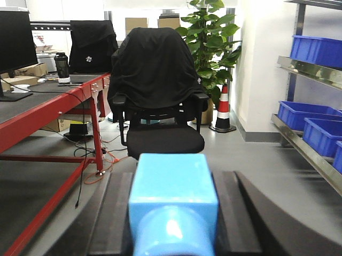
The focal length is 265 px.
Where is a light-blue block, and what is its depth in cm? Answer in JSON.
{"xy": [172, 197], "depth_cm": 8.4}
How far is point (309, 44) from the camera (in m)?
1.968
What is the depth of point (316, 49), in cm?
186.3
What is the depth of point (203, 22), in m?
2.802
